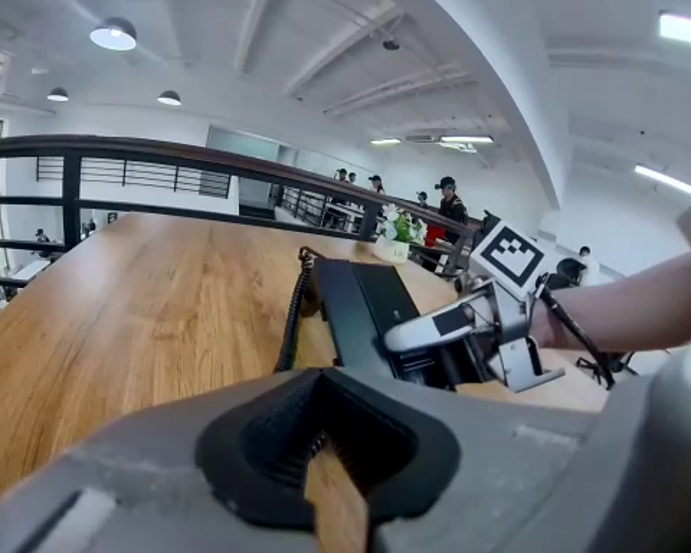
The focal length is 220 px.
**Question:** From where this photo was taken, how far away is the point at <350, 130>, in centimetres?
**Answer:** About 544.6 centimetres.

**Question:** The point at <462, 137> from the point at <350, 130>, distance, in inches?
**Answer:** About 121.3 inches, straight-line.

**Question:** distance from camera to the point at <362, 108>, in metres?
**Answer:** 4.556 metres.

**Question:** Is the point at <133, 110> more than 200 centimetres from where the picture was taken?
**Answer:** yes

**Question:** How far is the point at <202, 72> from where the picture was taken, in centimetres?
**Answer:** Roughly 316.3 centimetres from the viewpoint.

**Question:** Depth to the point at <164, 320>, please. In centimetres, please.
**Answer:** Estimated at 21.7 centimetres.

